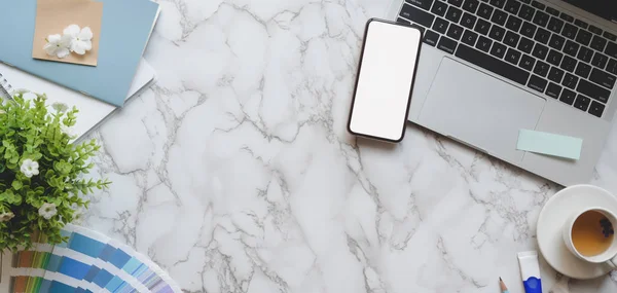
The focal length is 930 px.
What size is the laptop key seen at (x=493, y=64) along its longest edge, in centimeters? 9.1 cm
Which object is bigger overall: the teal sticky note or the smartphone? the smartphone
What is the distance between the smartphone seen at (x=385, y=80) and the laptop key seen at (x=493, y=64), measured point to point, in centimeters? 13.3 cm
open gripper how much for the smartphone, in centimeters? 6.8 cm
Longest visible extent of the laptop trackpad, in centimeters? 13.4 cm
